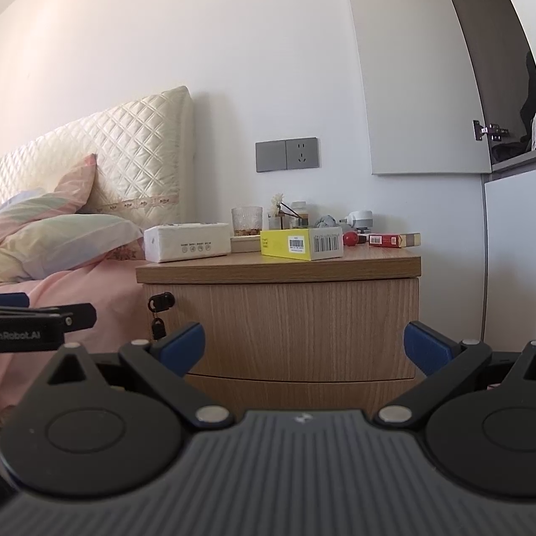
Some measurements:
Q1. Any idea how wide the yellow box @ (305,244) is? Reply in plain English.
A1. For the yellow box @ (305,244), the width is 3.9cm.

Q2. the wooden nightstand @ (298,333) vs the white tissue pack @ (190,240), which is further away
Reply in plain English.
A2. From the camera's viewpoint, the farther of the wooden nightstand @ (298,333) and the white tissue pack @ (190,240) is the white tissue pack.

